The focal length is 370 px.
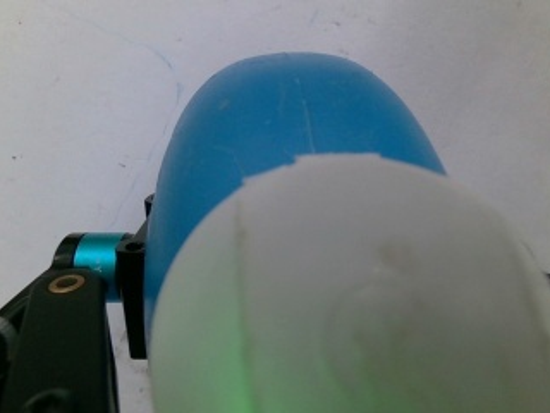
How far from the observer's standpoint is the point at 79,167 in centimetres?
22.5

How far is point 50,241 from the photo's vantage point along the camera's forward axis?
218 mm

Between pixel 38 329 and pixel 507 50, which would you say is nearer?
pixel 38 329

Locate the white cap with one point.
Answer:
(368,293)

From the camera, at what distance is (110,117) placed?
0.230m

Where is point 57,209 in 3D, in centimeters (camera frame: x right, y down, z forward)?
(-13.4, 0.2, 22.1)

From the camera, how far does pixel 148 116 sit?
230 mm

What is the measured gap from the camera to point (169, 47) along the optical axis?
23.7 centimetres

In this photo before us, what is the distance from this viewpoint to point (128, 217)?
22.1 centimetres

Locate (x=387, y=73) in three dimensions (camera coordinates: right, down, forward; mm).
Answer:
(69, -82, 234)

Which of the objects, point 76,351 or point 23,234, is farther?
point 23,234

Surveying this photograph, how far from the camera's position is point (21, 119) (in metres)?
0.229

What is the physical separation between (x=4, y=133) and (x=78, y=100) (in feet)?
0.171

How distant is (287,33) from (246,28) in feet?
0.088

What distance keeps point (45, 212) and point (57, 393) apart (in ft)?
0.658

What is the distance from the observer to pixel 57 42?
23.6 cm

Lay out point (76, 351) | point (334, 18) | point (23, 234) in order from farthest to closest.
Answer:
1. point (334, 18)
2. point (23, 234)
3. point (76, 351)
